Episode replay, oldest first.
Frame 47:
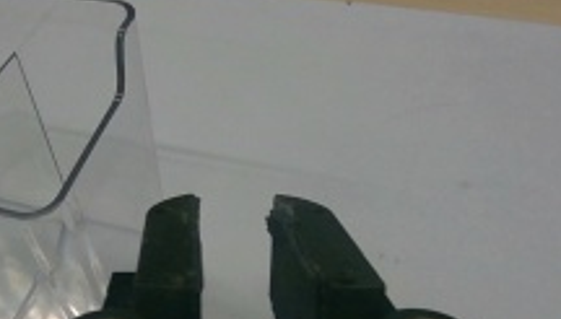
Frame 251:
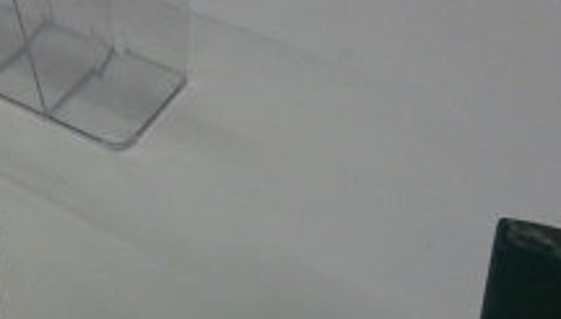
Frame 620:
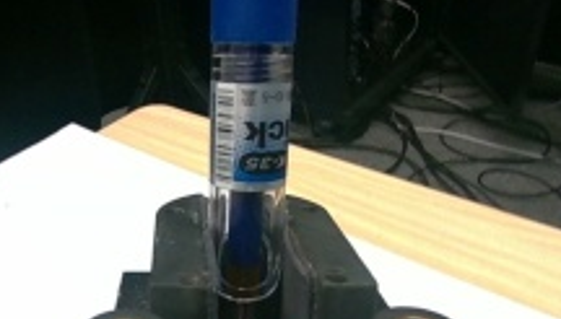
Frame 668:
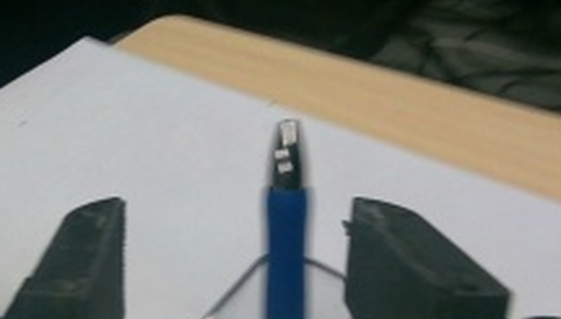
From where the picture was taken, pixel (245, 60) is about 45.6 cm away.
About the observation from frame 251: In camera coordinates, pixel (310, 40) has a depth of 30.5 cm.
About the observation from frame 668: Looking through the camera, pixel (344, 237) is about 28.2 cm away.
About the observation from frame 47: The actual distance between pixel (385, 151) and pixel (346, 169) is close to 2.1 cm.
